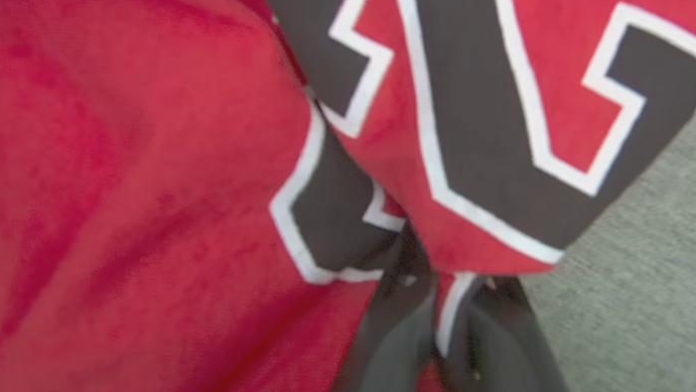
- Quick one: depth of the surface at (526, 356)?
A: 2.6in
B: 1.0in
C: 1.7in
D: 0.6in
- A
- Can you tell how far the surface at (608, 358) is from the camera?
A: 0.9in
B: 3.9in
C: 0.5in
D: 1.9in
- B
- need distance the surface at (593, 342) to the surface at (526, 356)
A: 3.4in
B: 1.7in
- B
- Estimate how far from the lens the surface at (608, 352) is.
A: 2.5in
B: 3.9in
- B
- How far is the surface at (582, 334) from where the picture was taken?
A: 8.5in
B: 3.9in
C: 18.4in
D: 39.8in
- B
- how far apart the surface at (582, 334) and the surface at (579, 368)
- 0.3in
- Camera-to-surface at (579, 368) range?
A: 3.9in
B: 1.8in
C: 18.0in
D: 8.4in
- A
- At what distance from the camera does the surface at (632, 232) appear?
A: 3.7in
B: 2.2in
- A
